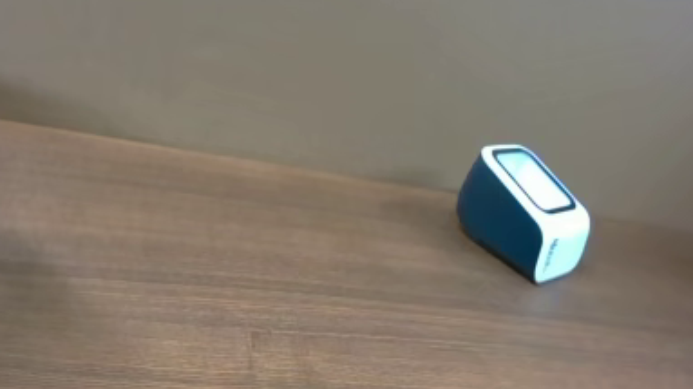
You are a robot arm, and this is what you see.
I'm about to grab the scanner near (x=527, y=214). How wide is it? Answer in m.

~0.134 m

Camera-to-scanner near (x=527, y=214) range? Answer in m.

~0.527 m

